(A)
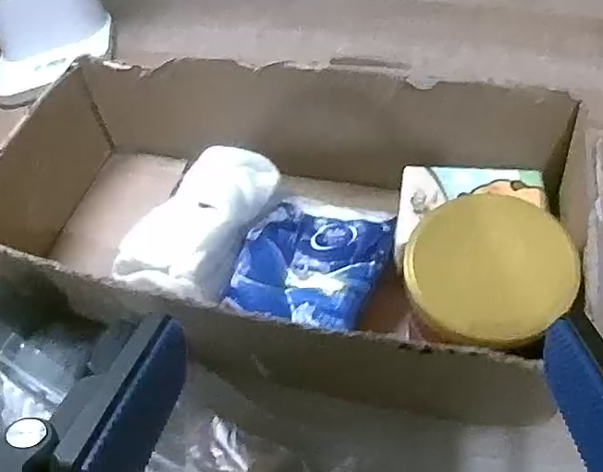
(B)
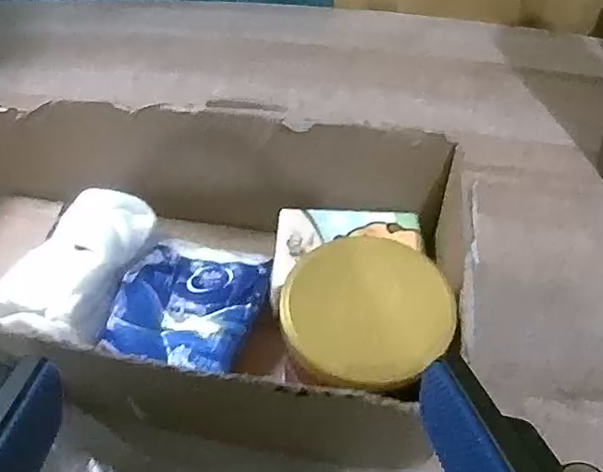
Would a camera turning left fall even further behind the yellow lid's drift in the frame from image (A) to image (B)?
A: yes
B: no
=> B
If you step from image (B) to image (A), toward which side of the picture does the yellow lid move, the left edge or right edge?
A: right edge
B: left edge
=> A
